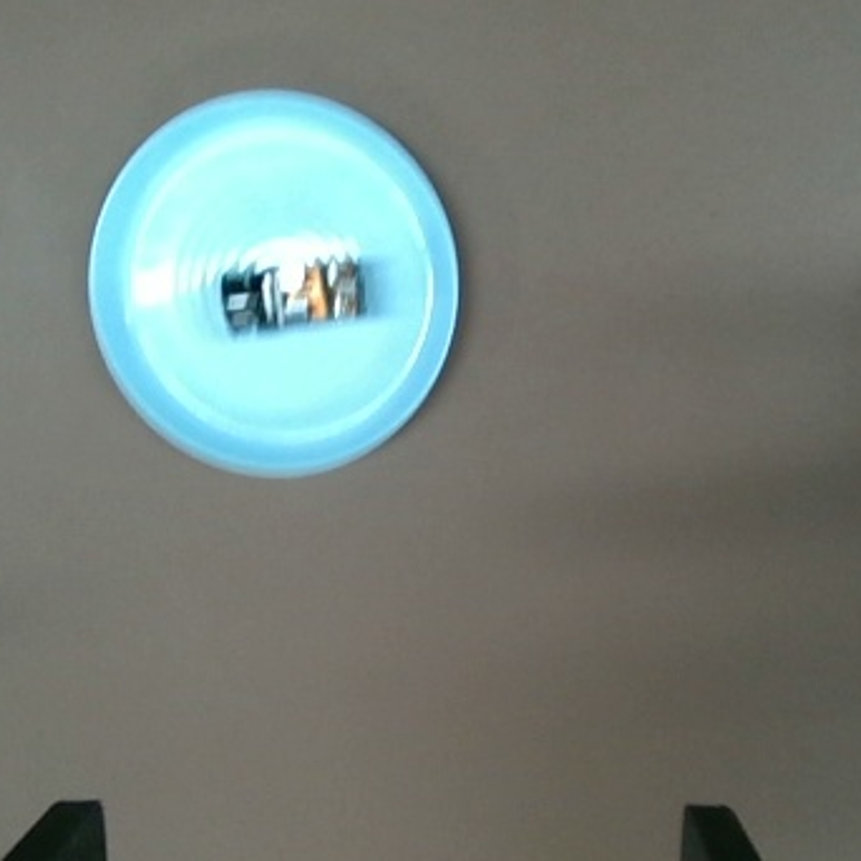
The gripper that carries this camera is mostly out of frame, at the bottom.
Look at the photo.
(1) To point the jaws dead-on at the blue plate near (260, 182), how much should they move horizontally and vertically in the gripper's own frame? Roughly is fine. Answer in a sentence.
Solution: In the gripper frame, pointing the fingers straight at the blue plate near (260, 182) calls for a shift of 9cm to the left and 19cm up.
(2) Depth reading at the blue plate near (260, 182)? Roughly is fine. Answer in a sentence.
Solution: From the lens, the blue plate near (260, 182) is about 49cm away.
